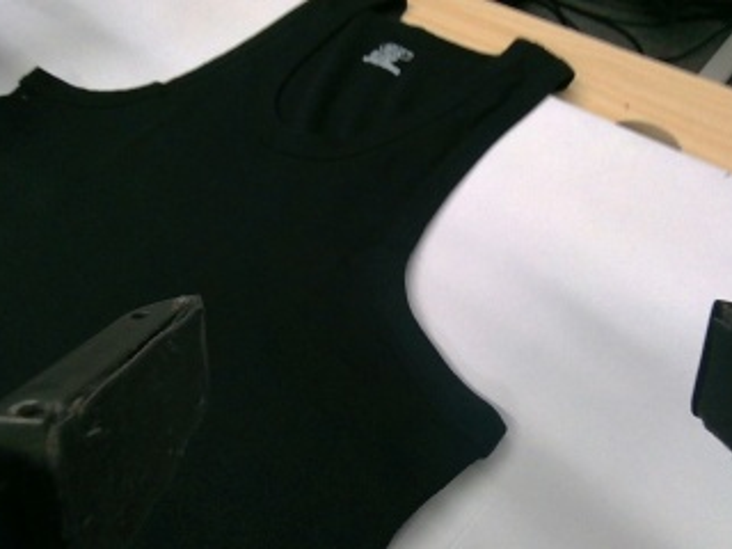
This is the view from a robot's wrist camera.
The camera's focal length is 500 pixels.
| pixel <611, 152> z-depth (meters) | 0.263 |
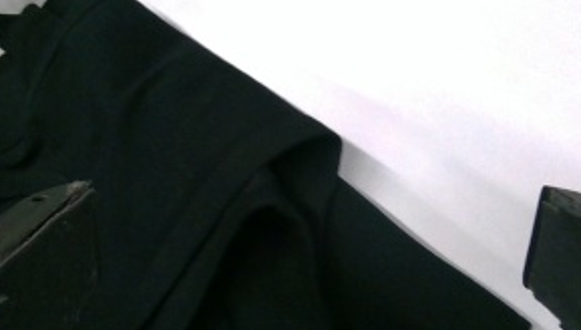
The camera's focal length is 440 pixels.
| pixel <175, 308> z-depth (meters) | 0.179 |
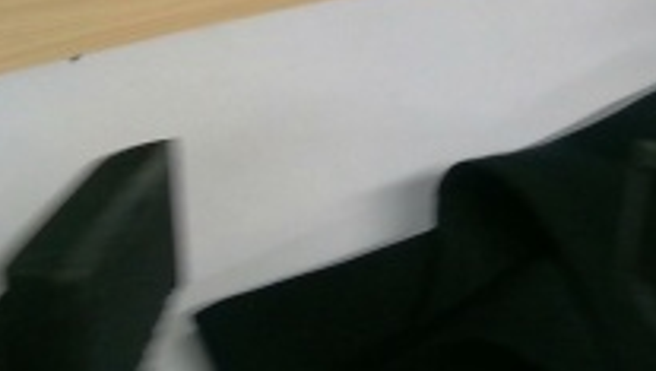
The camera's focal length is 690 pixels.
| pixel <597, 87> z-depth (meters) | 0.329 |
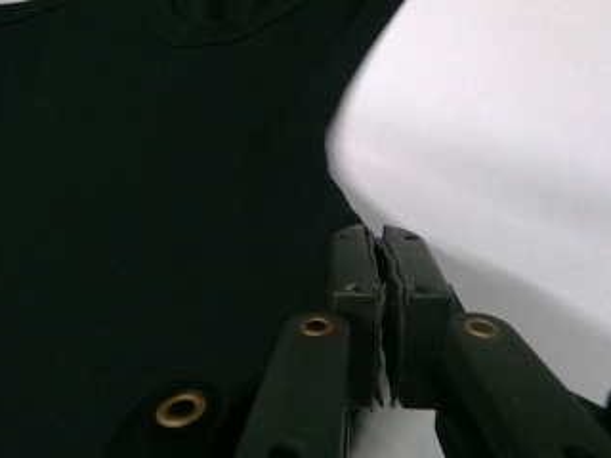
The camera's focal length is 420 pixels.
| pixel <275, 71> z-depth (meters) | 0.201 |
